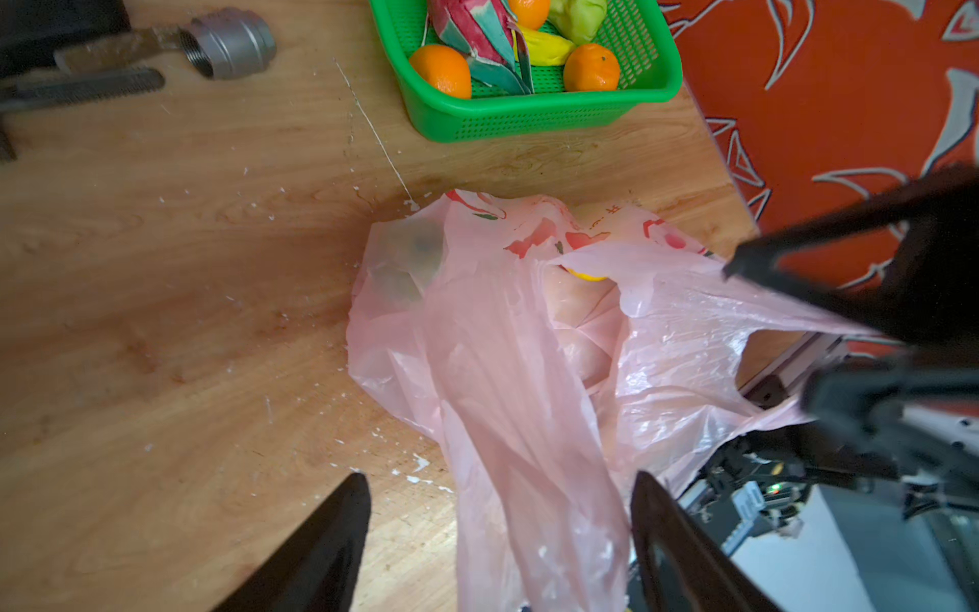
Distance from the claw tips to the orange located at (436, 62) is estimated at 364mm.
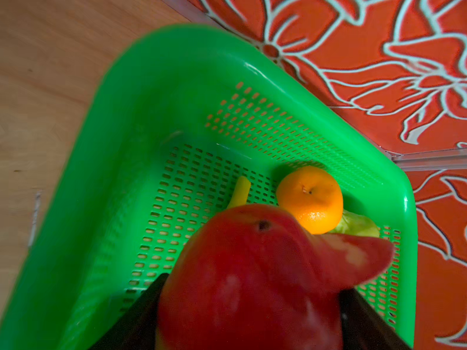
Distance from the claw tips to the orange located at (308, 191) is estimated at 169mm.
